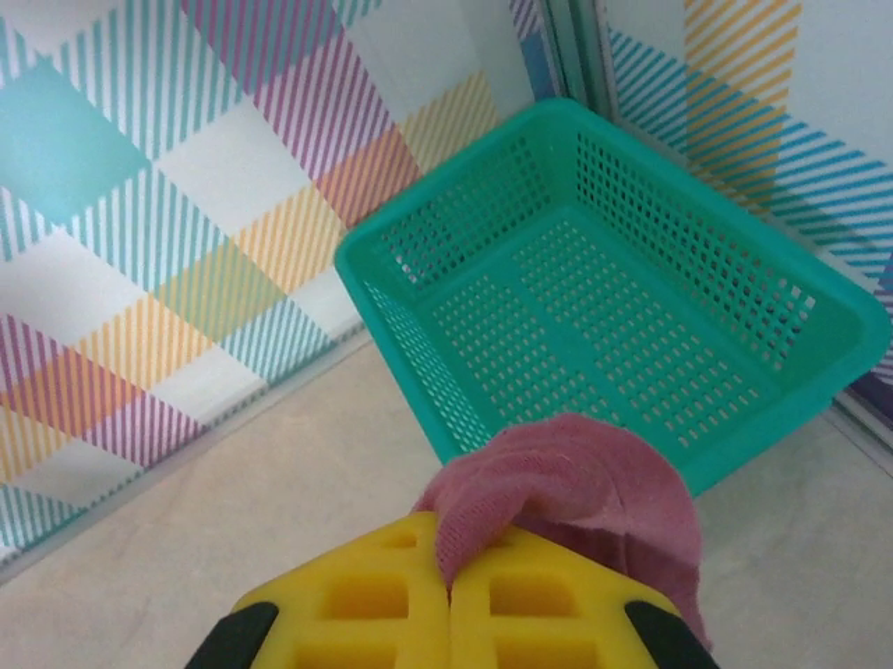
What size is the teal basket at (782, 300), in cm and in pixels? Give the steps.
True size ~ 26.3 cm
Opposite edges: (425, 431), (744, 210)
Size in pixels = sqrt((744 - 425)**2 + (431 - 210)**2) = 388 px
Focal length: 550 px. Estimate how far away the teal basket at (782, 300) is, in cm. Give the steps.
Depth = focal length * true size / size in pixels = 550 * 26.3 / 388 = 37.3 cm
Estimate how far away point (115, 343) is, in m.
0.50
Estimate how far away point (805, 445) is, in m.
0.38
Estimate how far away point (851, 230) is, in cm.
33.8
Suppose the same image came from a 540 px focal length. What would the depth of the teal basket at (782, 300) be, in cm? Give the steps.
Depth = focal length * true size / size in pixels = 540 * 26.3 / 388 = 36.6 cm
